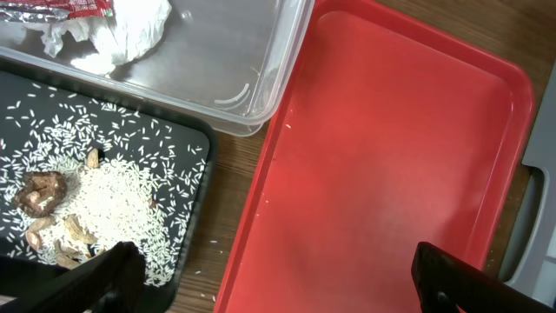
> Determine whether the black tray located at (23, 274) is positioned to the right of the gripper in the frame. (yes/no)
no
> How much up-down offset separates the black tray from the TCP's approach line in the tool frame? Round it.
A correction of 14 cm down.
